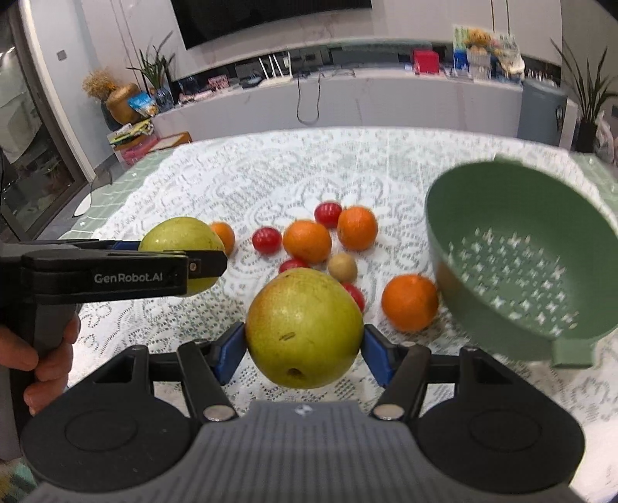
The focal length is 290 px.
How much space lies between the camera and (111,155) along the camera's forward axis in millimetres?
2205

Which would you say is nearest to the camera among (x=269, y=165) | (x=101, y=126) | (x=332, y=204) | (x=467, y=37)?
(x=332, y=204)

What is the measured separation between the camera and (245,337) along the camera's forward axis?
0.13 metres

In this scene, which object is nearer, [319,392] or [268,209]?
[319,392]

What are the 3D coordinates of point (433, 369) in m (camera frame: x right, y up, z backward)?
(0.042, -0.035, -0.083)

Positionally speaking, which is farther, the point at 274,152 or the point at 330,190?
the point at 274,152

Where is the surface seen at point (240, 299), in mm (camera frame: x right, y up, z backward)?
(-63, -38, -279)

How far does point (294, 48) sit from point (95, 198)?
4.580 feet

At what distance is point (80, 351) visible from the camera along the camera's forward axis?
0.867ft

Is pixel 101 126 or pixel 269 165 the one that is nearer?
pixel 269 165

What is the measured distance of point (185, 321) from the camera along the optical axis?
27.1 cm

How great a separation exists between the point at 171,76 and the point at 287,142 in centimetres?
193.4

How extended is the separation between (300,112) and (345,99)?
270 mm

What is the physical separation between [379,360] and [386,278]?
169 millimetres

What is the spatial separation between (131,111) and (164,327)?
2.28 m

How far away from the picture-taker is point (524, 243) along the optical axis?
0.804 feet

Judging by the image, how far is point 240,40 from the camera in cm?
142.0

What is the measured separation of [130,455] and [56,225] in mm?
2536

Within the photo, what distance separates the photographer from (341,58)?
1442 mm

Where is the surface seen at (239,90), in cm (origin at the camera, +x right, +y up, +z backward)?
(-40.1, 104.5, -153.0)

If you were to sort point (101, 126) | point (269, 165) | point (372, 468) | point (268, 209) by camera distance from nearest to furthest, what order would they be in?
1. point (372, 468)
2. point (268, 209)
3. point (269, 165)
4. point (101, 126)

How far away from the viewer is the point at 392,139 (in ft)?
1.49

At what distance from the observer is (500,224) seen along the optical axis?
25.5 cm
